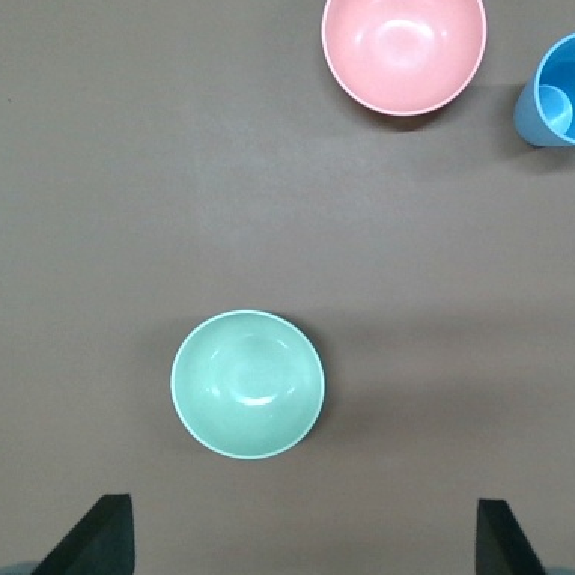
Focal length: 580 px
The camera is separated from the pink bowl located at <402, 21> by 51.2 cm.
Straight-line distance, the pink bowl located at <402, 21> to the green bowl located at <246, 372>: 35.0 cm.
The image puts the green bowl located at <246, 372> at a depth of 55.6 cm.
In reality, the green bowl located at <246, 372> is 13.8 cm wide.
